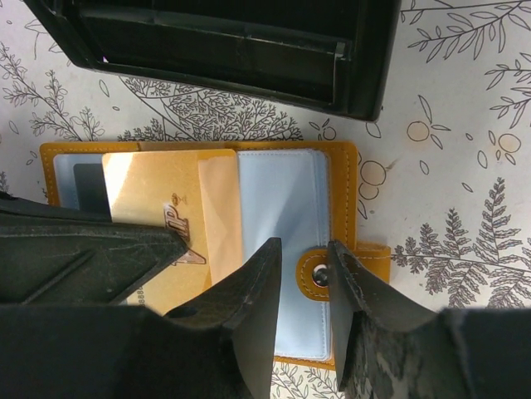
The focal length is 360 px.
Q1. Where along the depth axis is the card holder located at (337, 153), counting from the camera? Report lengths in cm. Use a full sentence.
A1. The card holder located at (337, 153) has a depth from the camera of 15.0 centimeters.

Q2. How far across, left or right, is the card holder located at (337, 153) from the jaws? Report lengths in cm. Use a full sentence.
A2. For the fingers to line up with the card holder located at (337, 153), the hand should shift 1.4 centimeters right.

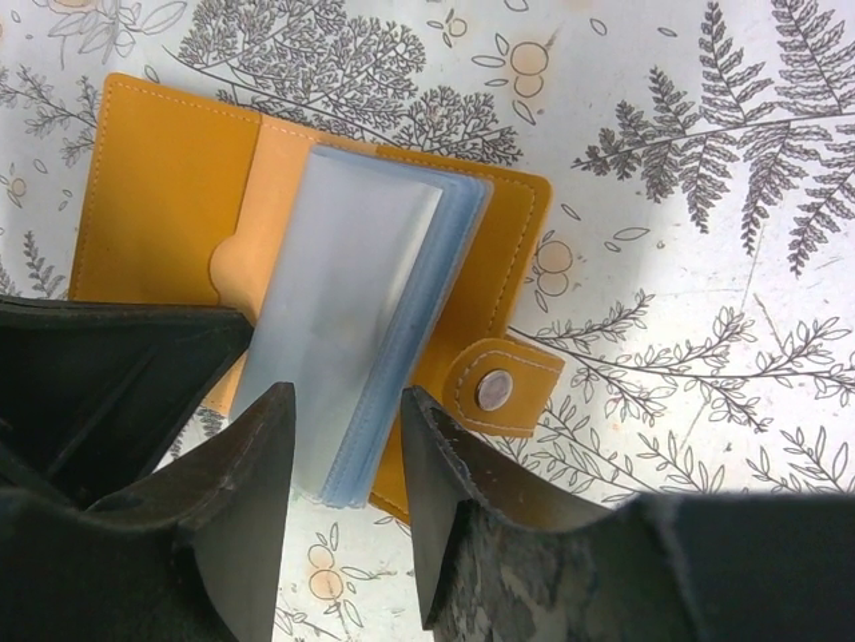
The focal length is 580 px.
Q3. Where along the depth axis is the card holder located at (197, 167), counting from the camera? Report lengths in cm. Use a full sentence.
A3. The card holder located at (197, 167) has a depth from the camera of 19.5 centimeters.

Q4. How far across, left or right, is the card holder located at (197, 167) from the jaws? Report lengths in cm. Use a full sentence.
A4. For the fingers to line up with the card holder located at (197, 167), the hand should shift 5.1 centimeters left.

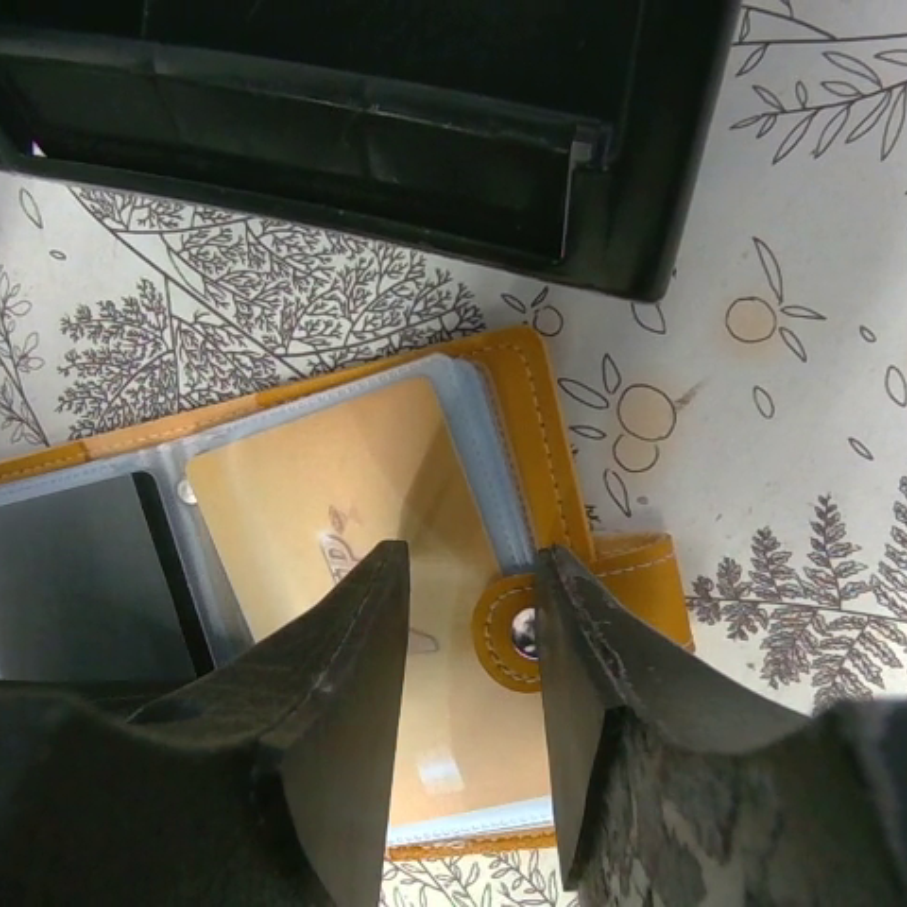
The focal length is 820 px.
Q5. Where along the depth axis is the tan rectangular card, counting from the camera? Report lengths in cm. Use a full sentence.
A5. The tan rectangular card has a depth from the camera of 15.6 centimeters.

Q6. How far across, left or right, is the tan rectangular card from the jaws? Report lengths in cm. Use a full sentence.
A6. For the fingers to line up with the tan rectangular card, the hand should shift 2.4 centimeters left.

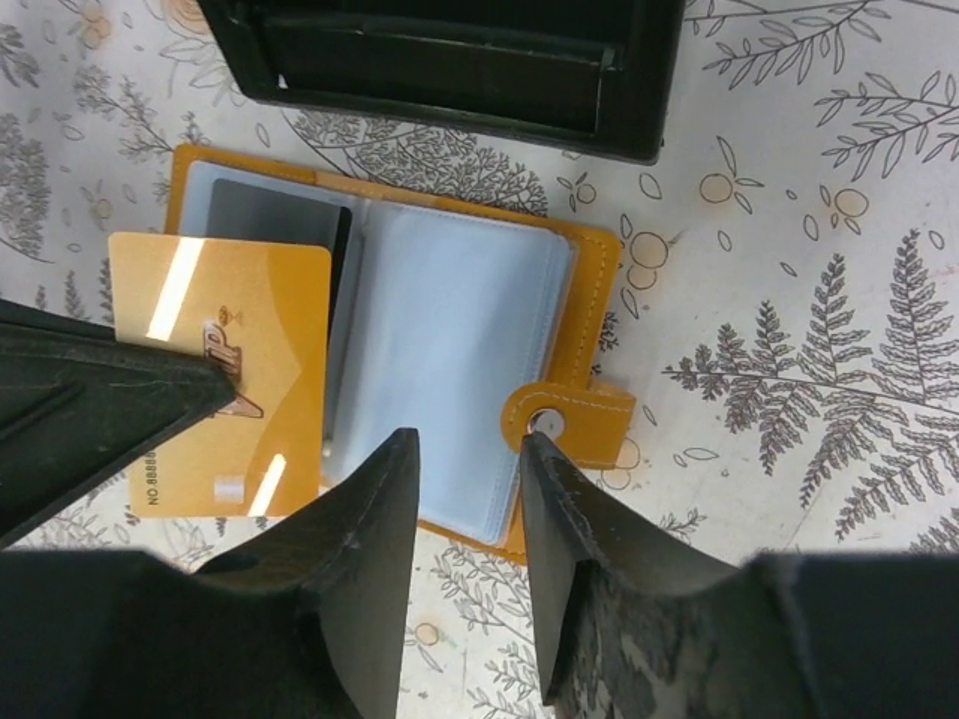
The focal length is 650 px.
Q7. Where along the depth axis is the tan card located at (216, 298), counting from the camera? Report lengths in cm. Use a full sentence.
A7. The tan card has a depth from the camera of 17.0 centimeters.

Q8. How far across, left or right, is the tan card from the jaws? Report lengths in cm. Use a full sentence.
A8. For the fingers to line up with the tan card, the hand should shift 6.6 centimeters left.

